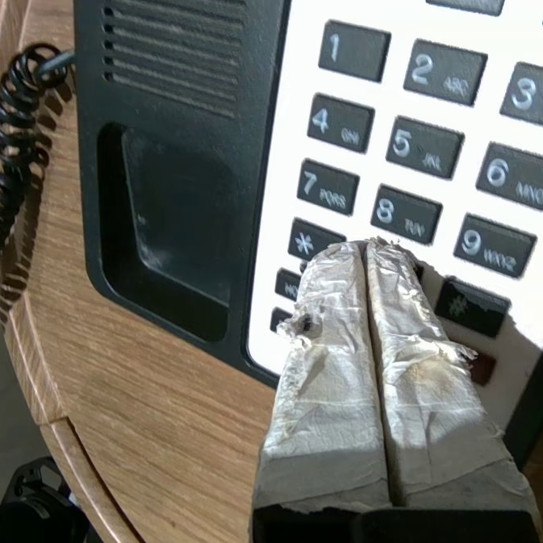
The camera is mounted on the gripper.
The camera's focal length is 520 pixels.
Could you tell me how long the keys at x=429, y=149 is in the real world? I need it in mm. No need to be exact. Just the number.
=> 14
The keys at x=429, y=149 is how far from the camera? I need it in mm. No need to be exact. Just the number.
=> 103
